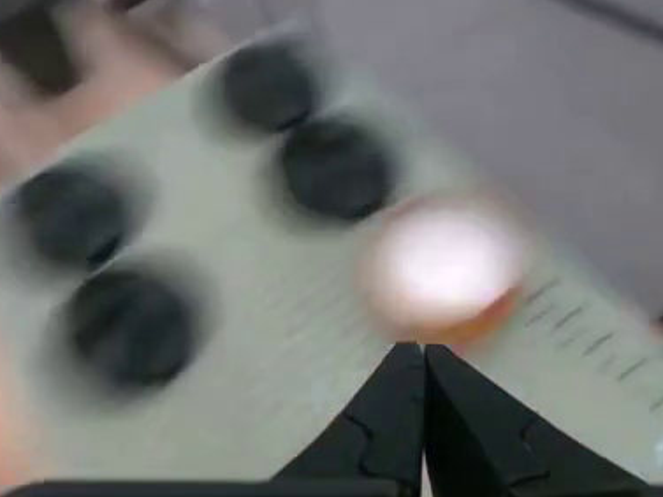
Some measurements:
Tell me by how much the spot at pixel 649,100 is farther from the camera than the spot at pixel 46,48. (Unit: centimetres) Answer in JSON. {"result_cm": 104.9}
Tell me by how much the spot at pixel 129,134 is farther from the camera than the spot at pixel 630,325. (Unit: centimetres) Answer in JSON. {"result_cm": 10.2}
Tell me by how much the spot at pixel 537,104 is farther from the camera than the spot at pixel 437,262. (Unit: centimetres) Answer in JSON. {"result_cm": 140.0}
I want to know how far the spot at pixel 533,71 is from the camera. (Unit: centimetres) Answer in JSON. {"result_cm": 171.1}
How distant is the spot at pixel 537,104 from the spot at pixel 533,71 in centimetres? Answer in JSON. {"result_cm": 14.4}
